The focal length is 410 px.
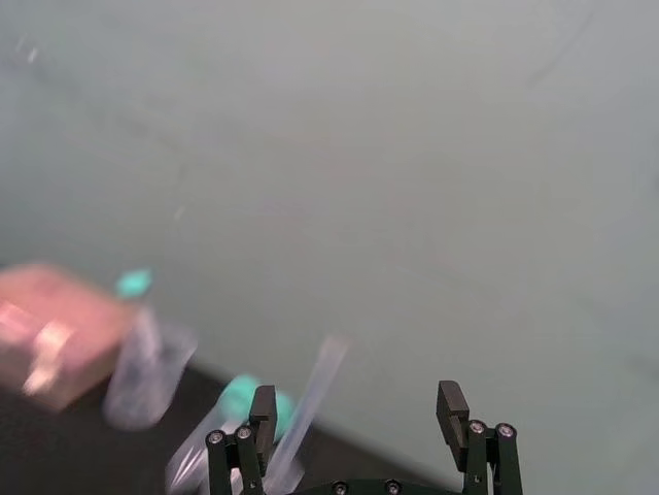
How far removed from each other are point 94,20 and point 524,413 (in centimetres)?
82.3

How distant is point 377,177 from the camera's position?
0.541m

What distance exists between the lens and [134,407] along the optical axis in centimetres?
37.4

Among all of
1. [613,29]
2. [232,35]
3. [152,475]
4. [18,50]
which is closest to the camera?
[152,475]

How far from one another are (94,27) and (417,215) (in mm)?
526

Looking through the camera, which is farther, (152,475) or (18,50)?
(18,50)

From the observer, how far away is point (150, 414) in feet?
1.251

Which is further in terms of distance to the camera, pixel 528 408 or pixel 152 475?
pixel 528 408

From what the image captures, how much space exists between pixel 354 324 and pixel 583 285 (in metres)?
0.306

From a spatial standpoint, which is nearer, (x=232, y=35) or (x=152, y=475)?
(x=152, y=475)

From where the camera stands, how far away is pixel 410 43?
1.645 ft

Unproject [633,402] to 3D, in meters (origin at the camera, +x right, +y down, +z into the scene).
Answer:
(0.408, 0.203, 0.541)

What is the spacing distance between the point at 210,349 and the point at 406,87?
47.1cm

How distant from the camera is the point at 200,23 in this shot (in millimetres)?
541

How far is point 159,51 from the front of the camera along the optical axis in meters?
0.559

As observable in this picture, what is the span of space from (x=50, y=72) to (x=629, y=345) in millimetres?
899

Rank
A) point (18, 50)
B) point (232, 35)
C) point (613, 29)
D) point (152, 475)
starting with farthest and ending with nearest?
point (18, 50), point (232, 35), point (613, 29), point (152, 475)

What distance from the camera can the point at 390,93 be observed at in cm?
51.6

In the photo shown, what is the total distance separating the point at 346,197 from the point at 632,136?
353mm

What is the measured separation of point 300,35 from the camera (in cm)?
52.1

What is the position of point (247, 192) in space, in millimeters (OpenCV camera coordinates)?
(-118, -84, 576)

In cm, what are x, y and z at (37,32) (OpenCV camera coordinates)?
(-42.7, -31.9, 58.6)

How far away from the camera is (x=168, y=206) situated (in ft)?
1.973
